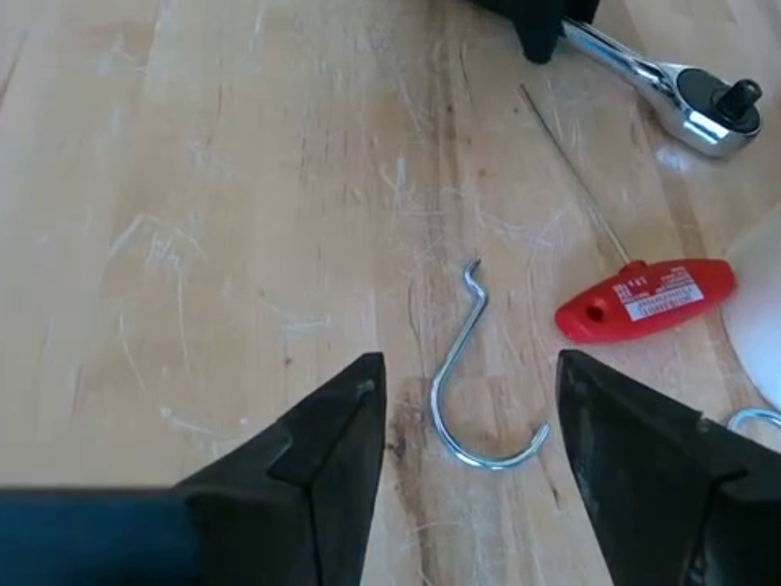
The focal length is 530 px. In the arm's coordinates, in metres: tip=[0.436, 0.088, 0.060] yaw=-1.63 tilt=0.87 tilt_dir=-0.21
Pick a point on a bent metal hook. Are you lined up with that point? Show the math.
Bent metal hook: pixel (477, 461)
Going straight down, the gripper lands at: (417, 448)
Gap right in the picture ≈ 0.019 m
Gap up in the picture ≈ -0.004 m
Picture right, in the arm's axes = (cos(yaw), sin(yaw)) = (cos(-1.63), sin(-1.63)) = (-0.059, -0.998)
Picture up, in the arm's axes = (-sin(yaw), cos(yaw)) = (0.998, -0.059)
Move = gap right · picture right + gap up · picture up = 0.019 · (-0.059, -0.998) + (-0.004) · (0.998, -0.059) = (-0.005, -0.019) m
New position = tip + move = (0.436, 0.088) + (-0.005, -0.019) = (0.431, 0.069) m
Distance to move = √((-0.005)² + (-0.019)²) = 0.01965 m
Lined up (within 0.02 m)? 0.01965 < 0.02, so yes
